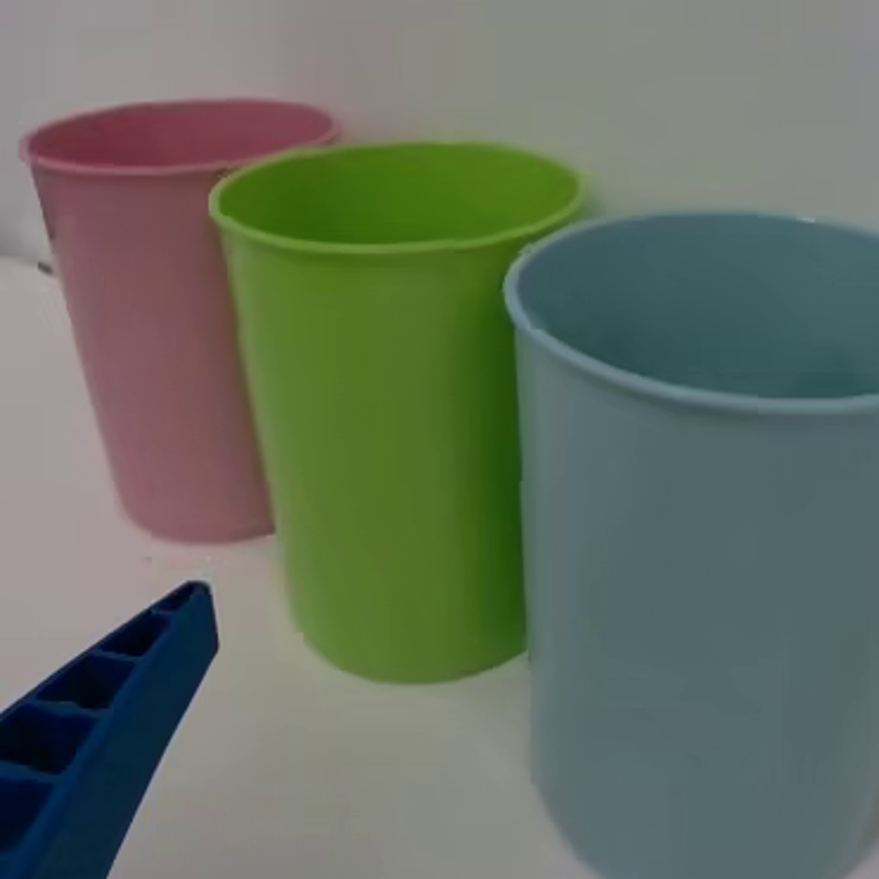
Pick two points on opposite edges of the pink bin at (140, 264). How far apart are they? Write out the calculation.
Physical span ≈ 26.1 cm
Edges: (178, 103), (178, 539)
Span in pixels = 539 − 103 = 436 px
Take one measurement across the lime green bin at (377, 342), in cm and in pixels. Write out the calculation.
Physical span ≈ 26.5 cm
Edges: (396, 145), (396, 678)
Span in pixels = 678 − 145 = 533 px
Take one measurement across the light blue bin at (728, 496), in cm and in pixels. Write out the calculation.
Physical span ≈ 26.4 cm
Edges: (607, 876), (782, 219)
Span in pixels = √((782 − 607)² + (876 − 219)²) = 680 px
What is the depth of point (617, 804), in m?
0.336
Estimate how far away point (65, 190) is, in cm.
44.3
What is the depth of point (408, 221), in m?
0.495
